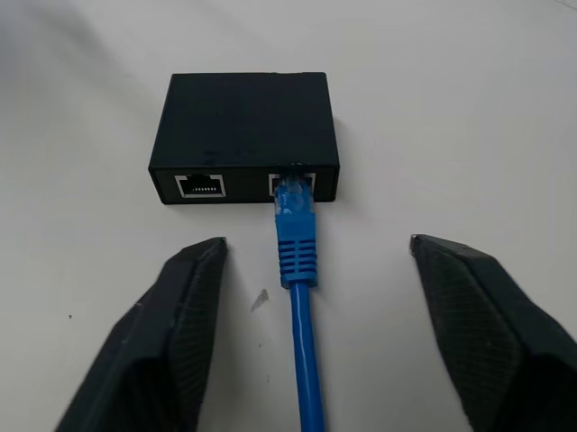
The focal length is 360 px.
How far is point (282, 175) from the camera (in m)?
0.109
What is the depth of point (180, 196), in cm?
11.5
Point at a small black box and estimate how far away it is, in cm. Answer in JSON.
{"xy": [237, 130], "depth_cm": 11.3}
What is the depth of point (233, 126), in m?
0.114
